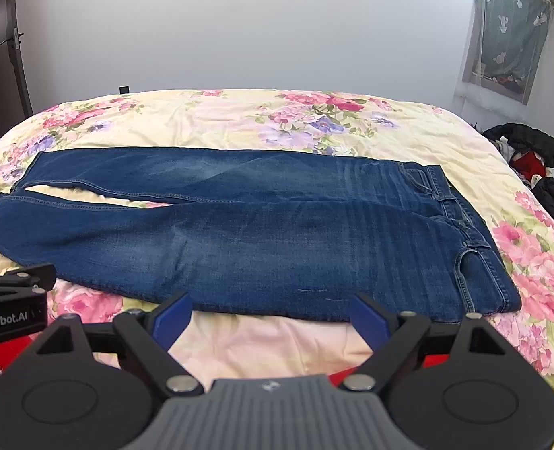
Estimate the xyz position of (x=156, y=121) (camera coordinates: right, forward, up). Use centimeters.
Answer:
(-34.2, 77.6, 29.4)

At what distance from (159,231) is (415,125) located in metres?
0.797

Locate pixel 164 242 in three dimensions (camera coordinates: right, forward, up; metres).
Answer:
(-0.168, 0.429, -0.026)

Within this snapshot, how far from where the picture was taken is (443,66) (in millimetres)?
1813

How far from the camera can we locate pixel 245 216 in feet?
1.519

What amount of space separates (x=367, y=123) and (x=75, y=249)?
2.570 ft

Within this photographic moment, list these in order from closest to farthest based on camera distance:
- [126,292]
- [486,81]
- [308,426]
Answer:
1. [308,426]
2. [126,292]
3. [486,81]

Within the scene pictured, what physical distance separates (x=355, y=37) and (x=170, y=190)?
1867 millimetres

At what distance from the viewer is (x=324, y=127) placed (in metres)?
0.781

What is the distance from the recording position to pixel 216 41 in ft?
5.887

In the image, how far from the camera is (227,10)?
5.390 feet

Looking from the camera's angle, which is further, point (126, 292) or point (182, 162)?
point (182, 162)

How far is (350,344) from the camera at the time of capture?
0.340 metres

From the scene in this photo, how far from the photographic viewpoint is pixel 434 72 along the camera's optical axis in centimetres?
185.2

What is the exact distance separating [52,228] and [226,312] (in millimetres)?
350

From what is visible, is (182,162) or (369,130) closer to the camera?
(182,162)

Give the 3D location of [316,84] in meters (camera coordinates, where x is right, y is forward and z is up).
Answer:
(0.281, 1.993, 1.004)

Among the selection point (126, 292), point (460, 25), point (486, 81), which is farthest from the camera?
point (486, 81)

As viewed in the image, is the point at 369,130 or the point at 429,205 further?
the point at 369,130

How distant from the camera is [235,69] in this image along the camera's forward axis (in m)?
1.934

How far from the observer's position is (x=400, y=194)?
1.836 feet

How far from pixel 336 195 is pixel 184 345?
14.38 inches

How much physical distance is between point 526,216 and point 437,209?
27.2cm
